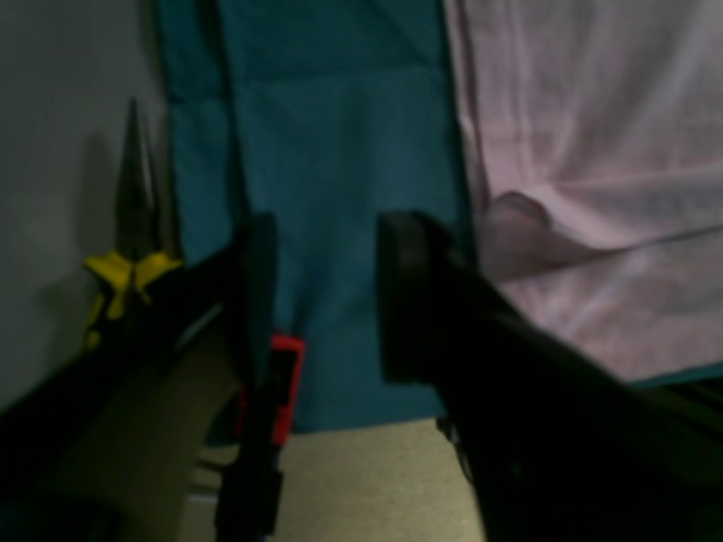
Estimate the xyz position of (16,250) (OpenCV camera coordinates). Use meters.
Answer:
(-0.172, -0.010, 0.194)

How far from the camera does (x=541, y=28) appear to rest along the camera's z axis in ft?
0.685

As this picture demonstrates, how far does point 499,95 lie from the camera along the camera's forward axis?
8.23 inches

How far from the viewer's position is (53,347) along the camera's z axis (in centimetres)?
19.9

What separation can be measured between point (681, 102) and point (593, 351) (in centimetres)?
13.5

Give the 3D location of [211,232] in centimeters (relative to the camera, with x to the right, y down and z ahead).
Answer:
(-7.4, -1.9, 19.7)

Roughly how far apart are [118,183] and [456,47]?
0.178 meters

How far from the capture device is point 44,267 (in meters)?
0.196

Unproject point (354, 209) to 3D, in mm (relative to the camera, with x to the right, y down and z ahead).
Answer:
(-4, -31, 206)

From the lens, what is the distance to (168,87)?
0.195 m

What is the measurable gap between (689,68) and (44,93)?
0.322 metres

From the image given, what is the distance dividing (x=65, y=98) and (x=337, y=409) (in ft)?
0.672

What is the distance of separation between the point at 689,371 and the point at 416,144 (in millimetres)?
180

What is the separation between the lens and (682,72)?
21.5 centimetres

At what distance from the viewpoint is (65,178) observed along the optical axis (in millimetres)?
194

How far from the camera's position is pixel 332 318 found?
0.681ft

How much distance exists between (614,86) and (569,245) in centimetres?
8.8

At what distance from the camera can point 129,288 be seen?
7.15 inches
